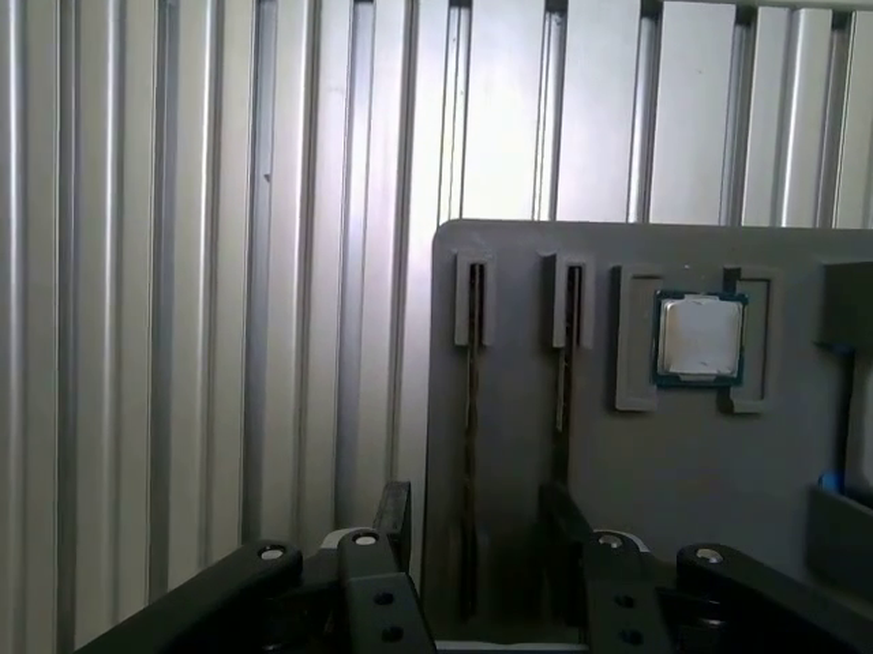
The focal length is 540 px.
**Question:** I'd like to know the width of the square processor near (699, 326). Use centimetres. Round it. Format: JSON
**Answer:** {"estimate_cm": 3}

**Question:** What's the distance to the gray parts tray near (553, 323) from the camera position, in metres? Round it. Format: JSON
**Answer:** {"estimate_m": 0.21}

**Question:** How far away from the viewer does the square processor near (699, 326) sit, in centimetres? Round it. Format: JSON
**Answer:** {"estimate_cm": 21}

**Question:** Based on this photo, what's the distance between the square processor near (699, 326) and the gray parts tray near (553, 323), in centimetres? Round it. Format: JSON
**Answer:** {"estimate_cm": 6}

